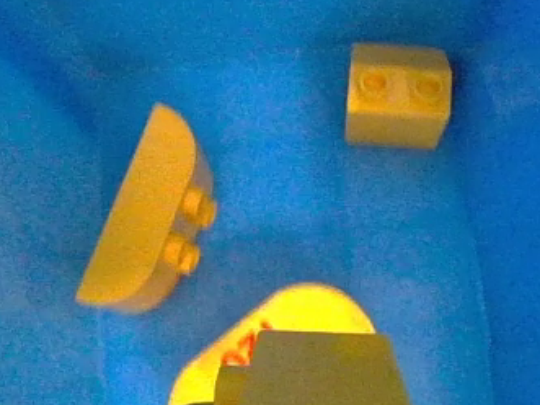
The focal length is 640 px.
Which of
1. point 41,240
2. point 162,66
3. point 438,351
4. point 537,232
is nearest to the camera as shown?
point 537,232

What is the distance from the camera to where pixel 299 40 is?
219 mm

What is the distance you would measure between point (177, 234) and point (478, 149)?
3.77 inches

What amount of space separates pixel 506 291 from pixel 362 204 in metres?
0.057

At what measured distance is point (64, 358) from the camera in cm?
18.1

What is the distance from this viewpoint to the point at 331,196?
0.218m

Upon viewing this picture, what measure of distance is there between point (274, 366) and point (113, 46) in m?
0.161

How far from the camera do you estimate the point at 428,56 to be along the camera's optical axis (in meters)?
0.206

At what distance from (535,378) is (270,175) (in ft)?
0.351

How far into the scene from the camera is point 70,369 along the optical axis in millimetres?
186

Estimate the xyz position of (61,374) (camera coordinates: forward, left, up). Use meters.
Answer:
(0.179, 0.059, -0.048)

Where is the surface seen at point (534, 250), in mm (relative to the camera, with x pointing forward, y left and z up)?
(157, -66, -12)

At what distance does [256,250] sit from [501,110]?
0.091 m

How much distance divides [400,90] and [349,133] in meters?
0.024

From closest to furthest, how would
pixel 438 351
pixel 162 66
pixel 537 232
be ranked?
1. pixel 537 232
2. pixel 438 351
3. pixel 162 66

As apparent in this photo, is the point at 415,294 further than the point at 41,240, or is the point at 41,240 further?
the point at 415,294

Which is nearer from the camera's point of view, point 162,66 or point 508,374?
point 508,374

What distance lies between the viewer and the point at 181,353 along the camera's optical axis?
21.0cm

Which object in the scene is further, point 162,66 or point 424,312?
point 162,66

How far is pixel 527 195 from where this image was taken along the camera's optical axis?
0.157 m

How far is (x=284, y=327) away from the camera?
0.177 m

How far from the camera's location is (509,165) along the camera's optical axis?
0.168 metres

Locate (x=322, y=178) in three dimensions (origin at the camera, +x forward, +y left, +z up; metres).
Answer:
(0.220, -0.018, 0.008)
